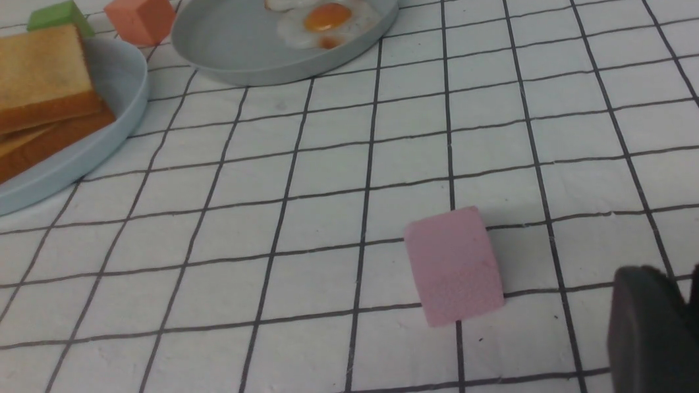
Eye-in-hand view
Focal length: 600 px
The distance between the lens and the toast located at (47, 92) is 40 cm.
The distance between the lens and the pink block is 25 cm.
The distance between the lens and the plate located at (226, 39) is 49 cm.
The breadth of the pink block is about 3 cm.
